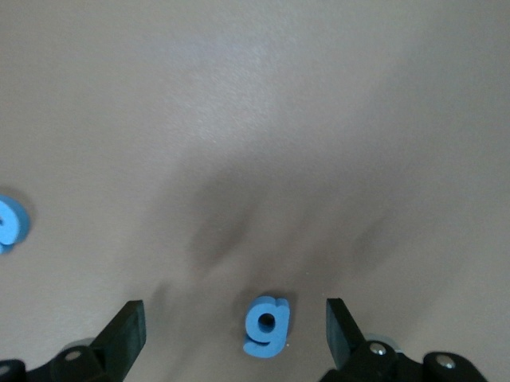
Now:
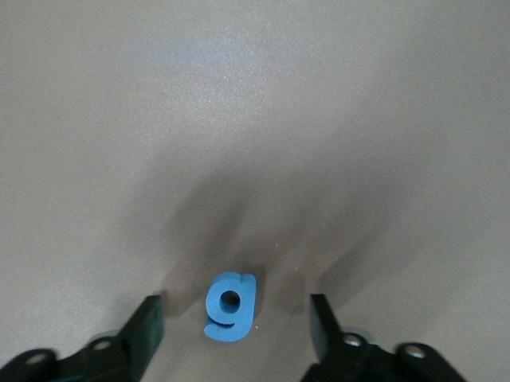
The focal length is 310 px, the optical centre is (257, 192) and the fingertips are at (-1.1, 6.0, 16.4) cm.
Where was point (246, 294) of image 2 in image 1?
[281, 316]
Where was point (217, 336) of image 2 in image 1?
[255, 352]
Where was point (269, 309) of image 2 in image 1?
[299, 329]
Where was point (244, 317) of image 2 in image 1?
[278, 336]
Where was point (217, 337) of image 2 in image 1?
[254, 353]
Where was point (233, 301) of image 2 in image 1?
[269, 322]
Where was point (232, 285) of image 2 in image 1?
[268, 308]
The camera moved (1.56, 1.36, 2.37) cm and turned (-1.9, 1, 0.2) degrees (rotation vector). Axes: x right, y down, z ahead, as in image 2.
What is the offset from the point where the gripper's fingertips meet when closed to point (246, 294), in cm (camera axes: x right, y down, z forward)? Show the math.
Match in image 1: (281, 316)
Lens distortion: small
With the camera's turn undone = (281, 316) rotated by (1.9, -1, -0.2) degrees = (276, 304)
Parallax in x = 276 - 246 = 30 px
Pixels from centre = 276 - 257 = 19 px
Depth = (focal length * move right - pixels from centre * move ahead) / parallax = (310 * 1.56 - 19 * 2.37) / 30 = (483.6 - 45.03) / 30 = 438.57 / 30 = 14.6 cm
Right of the camera = (x - centre x) * depth / focal length = (246 - 257) * 14.6 / 310 = -0.5 cm
Down from the camera = (y - centre y) * depth / focal length = (294 - 192) * 14.6 / 310 = 4.8 cm
Offset = (right, down, depth) - fingertips = (-0.5, 4.8, 14.6) - (-1.1, 6.0, 16.4) = (0.6, -1.2, -1.8) cm
Would the fingertips close on that exact spot? maybe
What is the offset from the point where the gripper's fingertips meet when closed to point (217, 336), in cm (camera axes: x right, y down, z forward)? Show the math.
Match in image 1: (255, 352)
Lens distortion: small
With the camera's turn undone = (255, 352) rotated by (1.9, -1, -0.2) degrees = (250, 339)
Parallax in x = 250 - 217 = 33 px
Pixels from centre = 250 - 257 = -7 px
Depth = (focal length * move right - pixels from centre * move ahead) / parallax = (310 * 1.56 - (-7) * 2.37) / 33 = (483.6 - (-16.59)) / 33 = 500.19 / 33 = 15.2 cm
Right of the camera = (x - centre x) * depth / focal length = (217 - 257) * 15.2 / 310 = -2.0 cm
Down from the camera = (y - centre y) * depth / focal length = (336 - 192) * 15.2 / 310 = 7.1 cm
Offset = (right, down, depth) - fingertips = (-2.0, 7.1, 15.2) - (-1.1, 6.0, 16.4) = (-0.9, 1.1, -1.2) cm
Would the fingertips close on that exact spot? maybe
